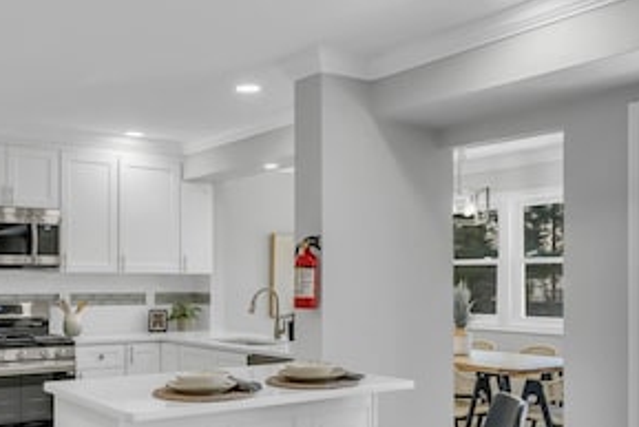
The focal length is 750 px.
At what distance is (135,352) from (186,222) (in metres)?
1.20

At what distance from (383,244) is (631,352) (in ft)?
4.29

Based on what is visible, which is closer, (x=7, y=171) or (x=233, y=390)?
(x=233, y=390)

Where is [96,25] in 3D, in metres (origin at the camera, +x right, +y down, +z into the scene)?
(-1.02, -0.85, 3.39)

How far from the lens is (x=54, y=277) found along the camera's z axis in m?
5.75

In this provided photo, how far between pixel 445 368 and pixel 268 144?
2.07 metres

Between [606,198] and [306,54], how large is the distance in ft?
5.13

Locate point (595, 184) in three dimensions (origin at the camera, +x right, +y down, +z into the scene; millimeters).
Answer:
(1223, -118, 3480)

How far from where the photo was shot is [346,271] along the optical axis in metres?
3.82

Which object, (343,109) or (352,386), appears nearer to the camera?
(352,386)

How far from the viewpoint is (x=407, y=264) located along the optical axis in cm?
412

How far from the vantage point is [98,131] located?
18.5ft

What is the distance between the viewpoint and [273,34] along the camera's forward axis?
140 inches

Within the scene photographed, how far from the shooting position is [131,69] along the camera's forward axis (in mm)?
4074

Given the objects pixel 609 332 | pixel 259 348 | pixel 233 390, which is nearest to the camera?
pixel 233 390

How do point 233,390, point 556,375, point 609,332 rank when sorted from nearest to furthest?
point 233,390, point 609,332, point 556,375

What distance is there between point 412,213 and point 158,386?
6.18 feet

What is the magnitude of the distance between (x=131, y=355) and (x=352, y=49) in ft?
10.0

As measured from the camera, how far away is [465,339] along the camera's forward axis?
558 centimetres

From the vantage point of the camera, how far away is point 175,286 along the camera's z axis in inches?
254

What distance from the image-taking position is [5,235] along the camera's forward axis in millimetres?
5216

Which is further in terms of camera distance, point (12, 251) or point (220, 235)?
point (220, 235)

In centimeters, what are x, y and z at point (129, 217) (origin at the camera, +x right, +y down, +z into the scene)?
(-152, 4, 587)
